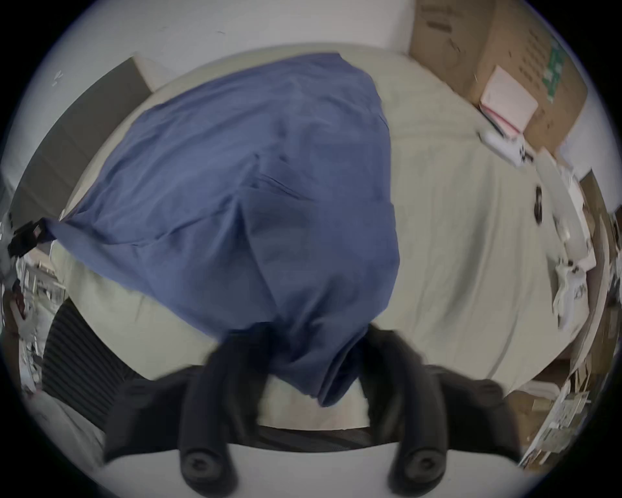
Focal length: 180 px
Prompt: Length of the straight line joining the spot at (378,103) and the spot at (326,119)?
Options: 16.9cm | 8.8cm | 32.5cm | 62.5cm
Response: 8.8cm

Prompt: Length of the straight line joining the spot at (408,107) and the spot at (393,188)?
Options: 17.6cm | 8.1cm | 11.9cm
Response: 17.6cm

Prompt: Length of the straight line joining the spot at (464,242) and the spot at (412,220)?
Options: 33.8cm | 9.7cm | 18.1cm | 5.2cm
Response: 5.2cm

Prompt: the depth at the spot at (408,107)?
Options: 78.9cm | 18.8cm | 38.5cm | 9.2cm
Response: 18.8cm

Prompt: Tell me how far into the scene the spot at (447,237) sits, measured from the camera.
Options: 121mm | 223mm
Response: 121mm

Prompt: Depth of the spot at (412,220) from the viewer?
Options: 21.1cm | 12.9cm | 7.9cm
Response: 12.9cm

